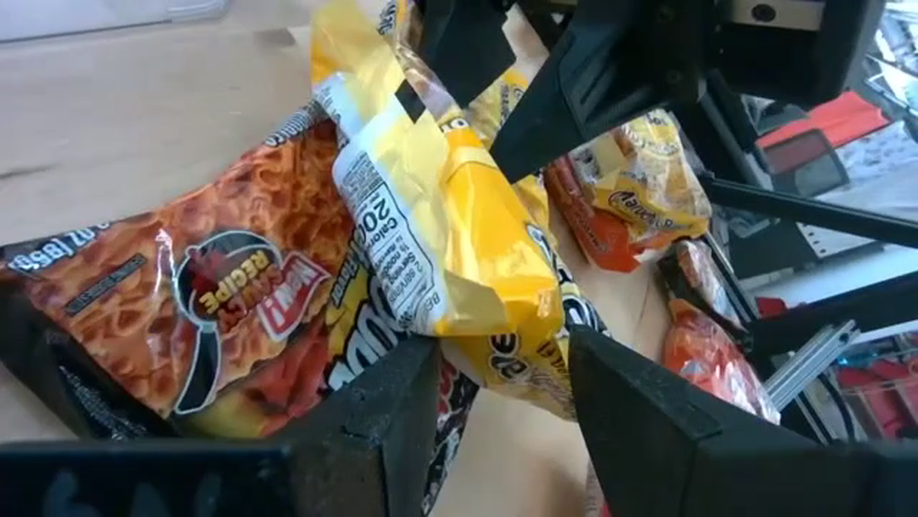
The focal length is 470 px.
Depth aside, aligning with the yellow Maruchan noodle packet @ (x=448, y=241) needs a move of 1.3 centimeters left and 2.6 centimeters up.
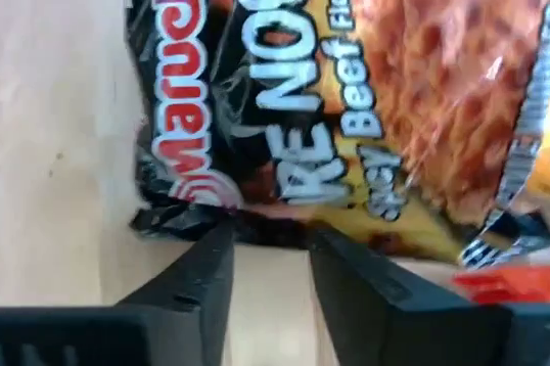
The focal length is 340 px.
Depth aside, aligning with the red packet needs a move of 8.5 centimeters right and 1.3 centimeters down.
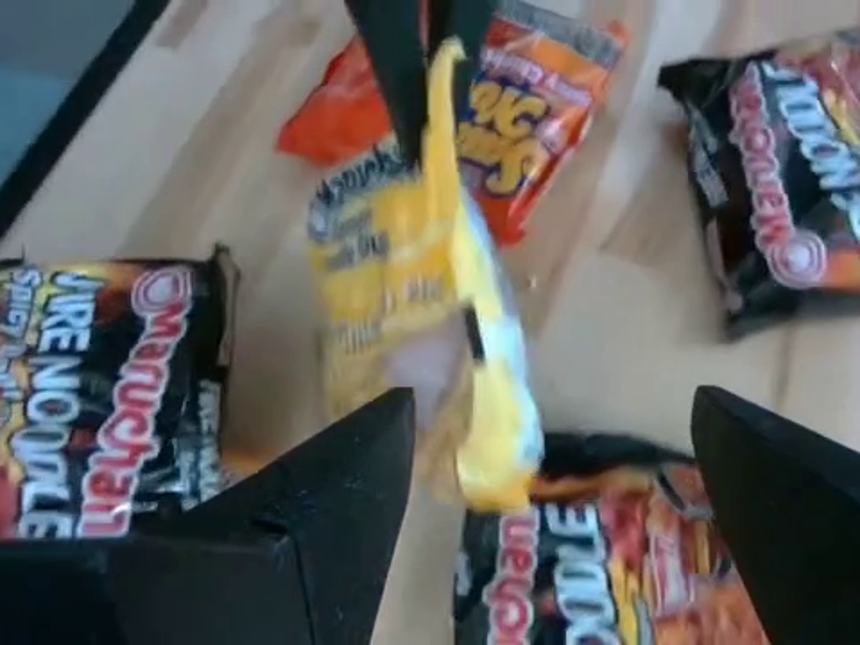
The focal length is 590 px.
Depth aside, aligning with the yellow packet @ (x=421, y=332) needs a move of 3.3 centimeters left and 0.1 centimeters up.
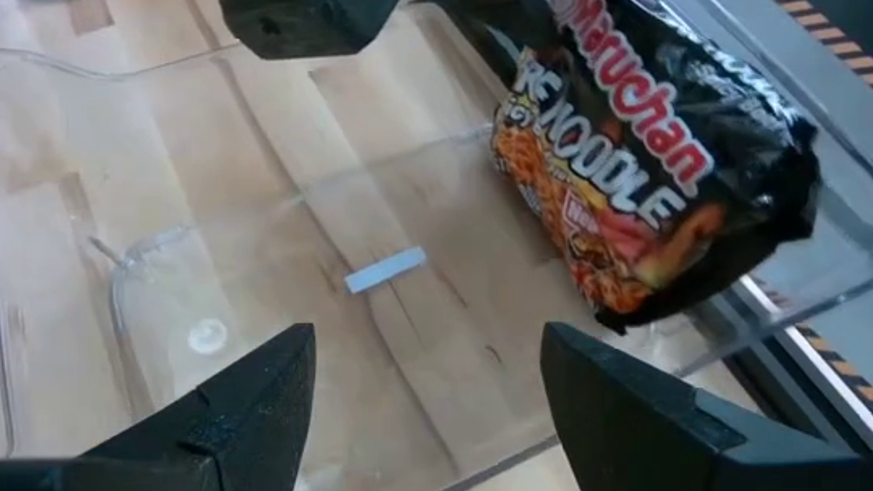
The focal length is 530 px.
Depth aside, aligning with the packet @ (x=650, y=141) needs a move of 7.4 centimeters right and 3.4 centimeters up.
